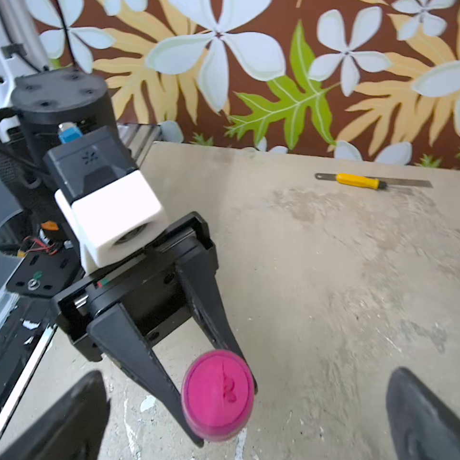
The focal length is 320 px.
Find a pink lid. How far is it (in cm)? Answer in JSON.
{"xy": [216, 394], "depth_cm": 14.4}
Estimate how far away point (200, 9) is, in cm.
55.2
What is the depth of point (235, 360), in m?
0.154
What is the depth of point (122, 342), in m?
0.170
